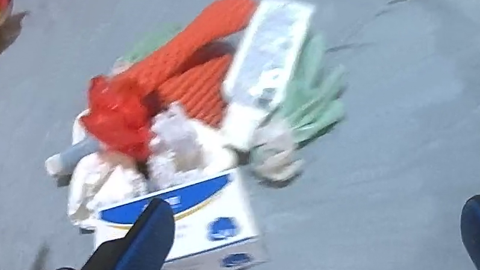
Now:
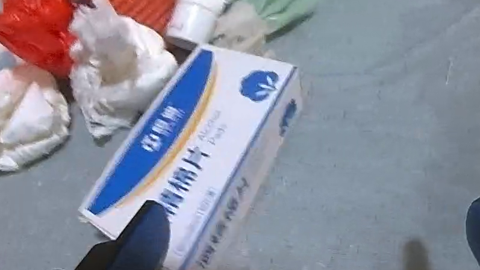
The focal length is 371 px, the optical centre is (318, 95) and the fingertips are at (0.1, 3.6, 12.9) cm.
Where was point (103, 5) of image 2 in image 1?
[178, 114]
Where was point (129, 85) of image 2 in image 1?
[197, 173]
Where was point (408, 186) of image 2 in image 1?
[406, 262]
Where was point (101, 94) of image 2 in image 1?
[175, 178]
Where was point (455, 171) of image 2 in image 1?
[446, 247]
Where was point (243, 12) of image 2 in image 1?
[280, 126]
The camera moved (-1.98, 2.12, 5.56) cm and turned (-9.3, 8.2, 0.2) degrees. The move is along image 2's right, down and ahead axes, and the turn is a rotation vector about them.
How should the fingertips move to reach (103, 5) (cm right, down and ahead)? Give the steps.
Same point in image 1: (178, 114)
Lens distortion: too large to triangulate
Estimated depth ≈ 14.6 cm
Right of the camera ≈ -9.8 cm
Down from the camera ≈ -4.2 cm
From the fingertips = (right, down, depth) - fingertips = (-9.8, -4.2, 14.6) - (0.1, 3.6, 12.9) = (-9.9, -7.8, 1.7) cm
Is that point where the fingertips would close? no
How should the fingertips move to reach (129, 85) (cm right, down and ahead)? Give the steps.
Same point in image 1: (197, 173)
Lens distortion: too large to triangulate
Estimated depth ≈ 16.4 cm
Right of the camera ≈ -9.2 cm
Down from the camera ≈ -0.5 cm
From the fingertips = (right, down, depth) - fingertips = (-9.2, -0.5, 16.4) - (0.1, 3.6, 12.9) = (-9.3, -4.1, 3.5) cm
Is that point where the fingertips would close? no
